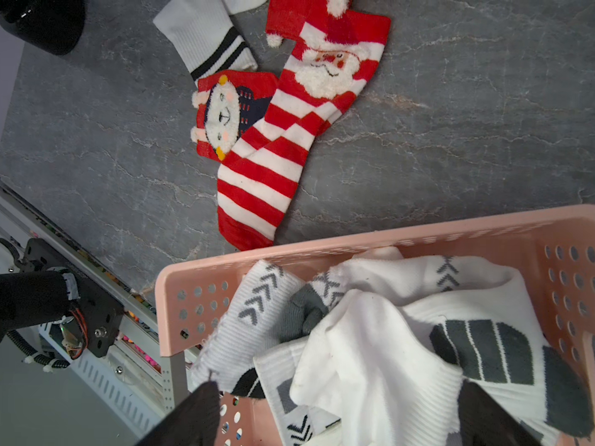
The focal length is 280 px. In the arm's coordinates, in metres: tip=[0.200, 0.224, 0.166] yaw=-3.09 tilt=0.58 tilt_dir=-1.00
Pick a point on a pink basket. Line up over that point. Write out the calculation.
Pink basket: pixel (573, 251)
Going straight down, the gripper lands at: (377, 334)
Offset right in the image: about 0.109 m
Offset up in the image: about 0.048 m
Image right, in the arm's axes = (cos(yaw), sin(yaw)) = (cos(-3.09), sin(-3.09)) = (-0.999, -0.052)
Image up, in the arm's axes = (-sin(yaw), cos(yaw)) = (0.052, -0.999)
Move = offset right * image right + offset up * image up = 0.109 * (-0.999, -0.052) + 0.048 * (0.052, -0.999) = (-0.106, -0.054) m
New position = tip + move = (0.200, 0.224) + (-0.106, -0.054) = (0.094, 0.170) m
Length of the move = sqrt((-0.106)^2 + (-0.054)^2) = 0.119 m
Lined up already (within 0.02 m)? 0.119 >= 0.02, so no
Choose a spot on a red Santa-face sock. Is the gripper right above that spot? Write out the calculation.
Red Santa-face sock: pixel (332, 64)
Going straight down, the gripper lands at: (377, 334)
Offset right in the image: about -0.050 m
Offset up in the image: about 0.201 m
Image right, in the arm's axes = (cos(yaw), sin(yaw)) = (cos(-3.09), sin(-3.09)) = (-0.999, -0.052)
Image up, in the arm's axes = (-sin(yaw), cos(yaw)) = (0.052, -0.999)
Move = offset right * image right + offset up * image up = -0.050 * (-0.999, -0.052) + 0.201 * (0.052, -0.999) = (0.060, -0.198) m
New position = tip + move = (0.200, 0.224) + (0.060, -0.198) = (0.260, 0.026) m
Length of the move = sqrt(0.060^2 + (-0.198)^2) = 0.207 m
Lined up (within 0.02 m)? 0.207 >= 0.02, so no
